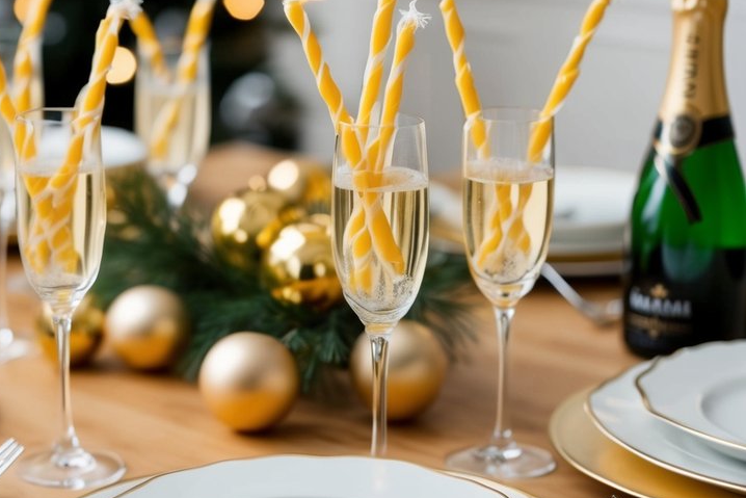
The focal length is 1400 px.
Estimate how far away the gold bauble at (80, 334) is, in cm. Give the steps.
Edges: (88, 296), (88, 365)
True size ≈ 6.1 cm
Apparent size = 365 - 296 = 69 px
Distance = focal length * true size / apparent size = 1400 * 6.1 / 69 = 123.8 cm
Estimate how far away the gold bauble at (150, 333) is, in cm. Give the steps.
Edges: (145, 285), (145, 371)
True size ≈ 7.4 cm
Apparent size = 371 - 285 = 86 px
Distance = focal length * true size / apparent size = 1400 * 7.4 / 86 = 120.5 cm
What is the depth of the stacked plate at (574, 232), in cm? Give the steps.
Edges: (430, 206), (628, 226)
True size ≈ 21.2 cm
Apparent size = sqrt((628 - 430)^2 + (226 - 206)^2) = 199 px
Distance = focal length * true size / apparent size = 1400 * 21.2 / 199 = 149.1 cm
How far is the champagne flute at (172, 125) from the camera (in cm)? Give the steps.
Edges: (172, 44), (172, 204)
True size ≈ 16.8 cm
Apparent size = 204 - 44 = 160 px
Distance = focal length * true size / apparent size = 1400 * 16.8 / 160 = 147.0 cm
